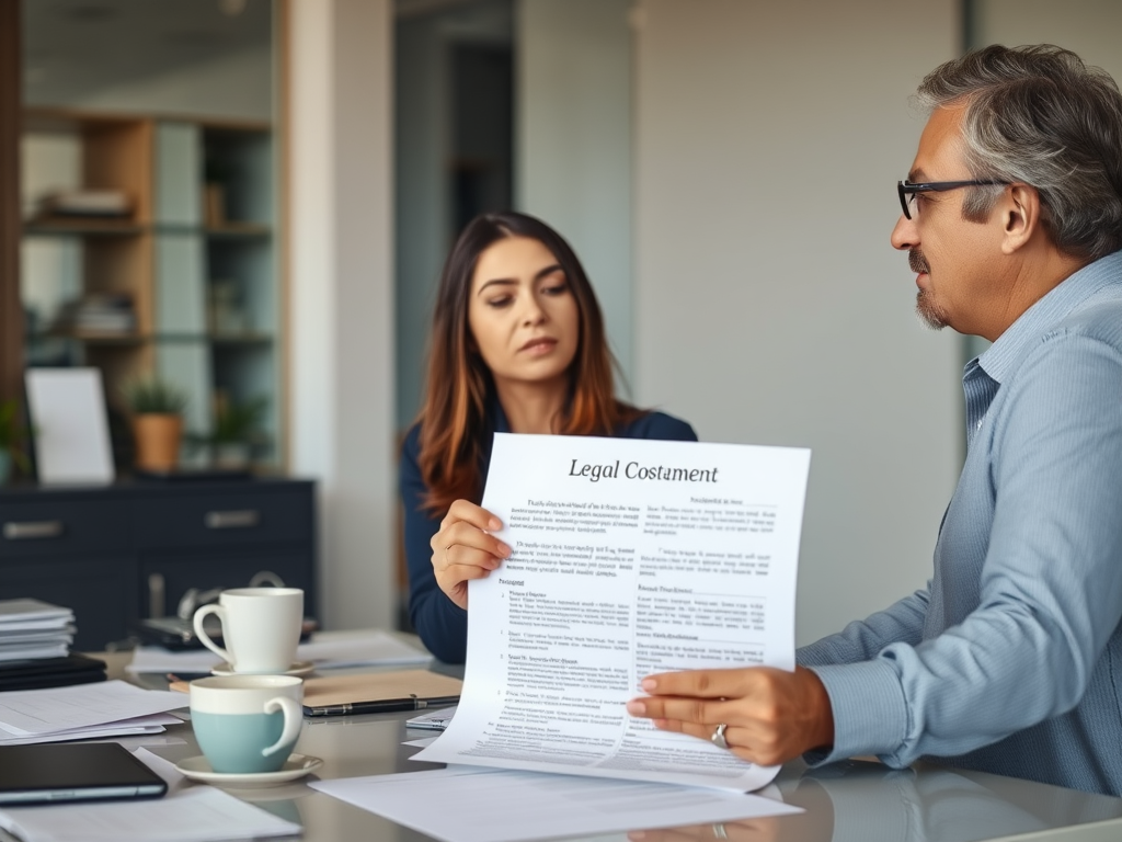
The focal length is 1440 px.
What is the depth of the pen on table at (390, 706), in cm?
160.9
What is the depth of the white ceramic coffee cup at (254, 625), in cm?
164.6
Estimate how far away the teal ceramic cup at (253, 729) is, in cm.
123.0
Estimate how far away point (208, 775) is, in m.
1.246
